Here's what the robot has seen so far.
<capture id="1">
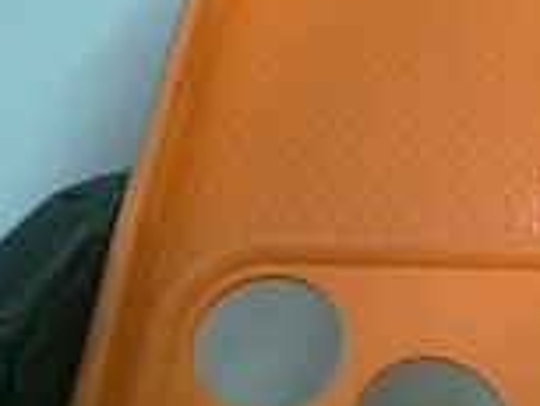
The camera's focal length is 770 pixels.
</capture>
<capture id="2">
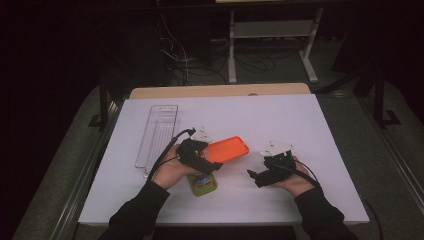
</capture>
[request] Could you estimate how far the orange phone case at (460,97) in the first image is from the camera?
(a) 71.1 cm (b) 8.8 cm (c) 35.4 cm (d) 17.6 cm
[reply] (b) 8.8 cm
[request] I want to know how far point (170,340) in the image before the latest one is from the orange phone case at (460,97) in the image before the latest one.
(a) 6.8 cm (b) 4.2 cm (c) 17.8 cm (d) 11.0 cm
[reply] (b) 4.2 cm
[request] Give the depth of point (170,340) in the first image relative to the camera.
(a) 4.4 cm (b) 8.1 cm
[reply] (b) 8.1 cm
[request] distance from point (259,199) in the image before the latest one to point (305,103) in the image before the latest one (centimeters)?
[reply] 1.4 cm
